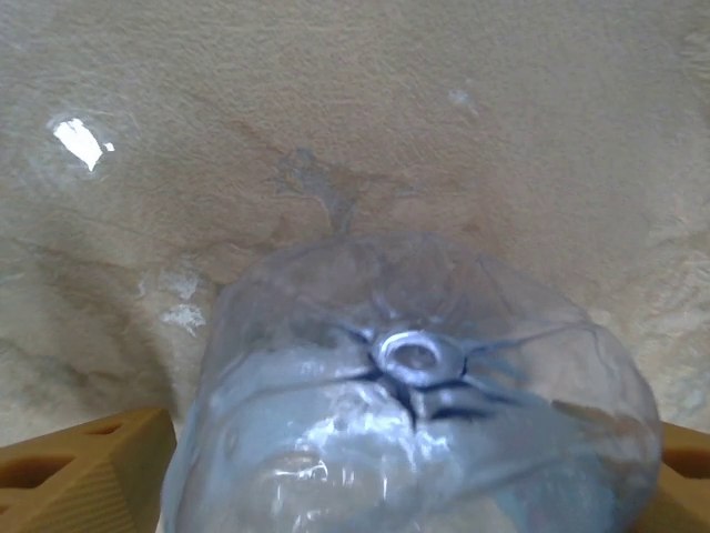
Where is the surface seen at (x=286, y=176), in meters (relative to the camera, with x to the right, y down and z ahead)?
(-0.011, -0.015, 0.075)

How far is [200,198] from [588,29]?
71mm

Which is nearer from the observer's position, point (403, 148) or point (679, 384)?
point (403, 148)

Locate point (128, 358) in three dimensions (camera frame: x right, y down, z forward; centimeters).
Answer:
(-4.6, 1.9, 8.8)

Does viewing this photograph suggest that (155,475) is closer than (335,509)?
No

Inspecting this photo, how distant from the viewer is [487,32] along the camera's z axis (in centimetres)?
6.9

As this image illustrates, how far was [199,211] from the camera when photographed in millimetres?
76

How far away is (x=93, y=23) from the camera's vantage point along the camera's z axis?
6.1 cm

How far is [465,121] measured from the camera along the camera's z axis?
7.5 cm

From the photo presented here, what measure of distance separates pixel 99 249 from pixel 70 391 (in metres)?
0.036

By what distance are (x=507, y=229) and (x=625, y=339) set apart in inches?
1.94

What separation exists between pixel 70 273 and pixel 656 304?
0.127 meters

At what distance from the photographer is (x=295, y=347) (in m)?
0.066

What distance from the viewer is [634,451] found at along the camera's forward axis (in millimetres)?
67

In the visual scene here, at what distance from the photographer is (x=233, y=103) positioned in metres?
0.068

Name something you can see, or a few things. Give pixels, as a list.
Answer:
- clear bottle (416, 379)

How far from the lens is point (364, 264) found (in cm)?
7.5

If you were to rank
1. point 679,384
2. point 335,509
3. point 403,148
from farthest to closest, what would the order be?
point 679,384 > point 403,148 > point 335,509
